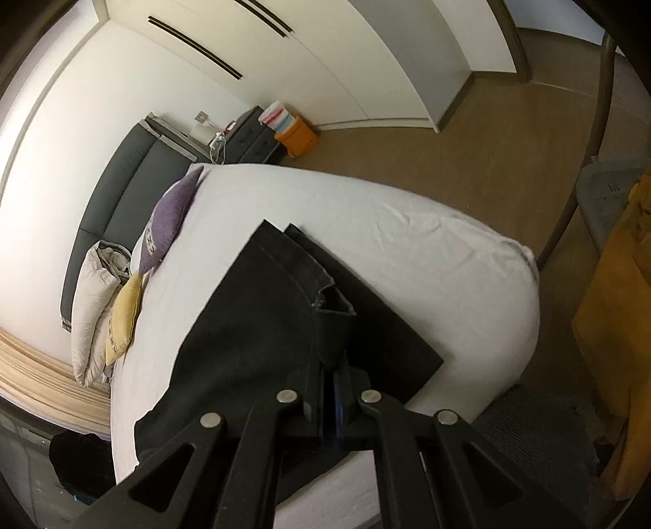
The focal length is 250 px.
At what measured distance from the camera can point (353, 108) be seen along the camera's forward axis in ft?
3.72

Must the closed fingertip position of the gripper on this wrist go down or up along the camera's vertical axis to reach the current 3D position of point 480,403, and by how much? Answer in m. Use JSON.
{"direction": "down", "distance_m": 0.029}

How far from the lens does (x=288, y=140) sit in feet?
4.92

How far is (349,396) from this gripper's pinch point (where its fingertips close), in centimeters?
5.4

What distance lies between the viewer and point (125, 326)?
0.90m

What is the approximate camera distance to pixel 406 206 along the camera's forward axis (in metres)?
0.19

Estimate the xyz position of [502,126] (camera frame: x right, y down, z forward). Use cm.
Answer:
(70.3, -60.9, 66.6)

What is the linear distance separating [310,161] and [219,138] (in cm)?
81.3

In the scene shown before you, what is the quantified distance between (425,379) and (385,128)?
1.35 metres

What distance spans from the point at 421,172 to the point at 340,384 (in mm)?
978

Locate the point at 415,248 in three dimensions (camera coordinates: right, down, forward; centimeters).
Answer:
(6.4, -2.2, 17.0)

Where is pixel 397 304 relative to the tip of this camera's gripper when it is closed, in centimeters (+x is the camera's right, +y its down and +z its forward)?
(4.7, -2.0, 3.2)

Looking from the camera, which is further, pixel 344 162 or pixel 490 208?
pixel 344 162

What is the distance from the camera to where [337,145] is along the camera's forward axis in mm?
1353

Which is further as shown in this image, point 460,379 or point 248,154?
point 248,154

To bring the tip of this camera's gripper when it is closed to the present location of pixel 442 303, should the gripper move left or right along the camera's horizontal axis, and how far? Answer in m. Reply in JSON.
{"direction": "right", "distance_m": 0.071}

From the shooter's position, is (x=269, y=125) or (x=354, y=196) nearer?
(x=354, y=196)

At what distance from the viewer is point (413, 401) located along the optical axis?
0.13m

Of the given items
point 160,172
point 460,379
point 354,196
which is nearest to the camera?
point 460,379

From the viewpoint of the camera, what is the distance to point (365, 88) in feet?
3.04

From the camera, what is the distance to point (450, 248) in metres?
0.15

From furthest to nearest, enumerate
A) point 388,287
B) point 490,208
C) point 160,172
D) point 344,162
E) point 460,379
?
point 160,172 > point 344,162 > point 490,208 > point 388,287 > point 460,379

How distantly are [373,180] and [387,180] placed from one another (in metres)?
0.07

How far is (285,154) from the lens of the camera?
5.716 feet

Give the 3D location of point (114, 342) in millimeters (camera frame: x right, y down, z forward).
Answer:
(-1122, 336, 944)

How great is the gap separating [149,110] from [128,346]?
1.83 metres

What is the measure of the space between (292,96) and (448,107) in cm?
99.0
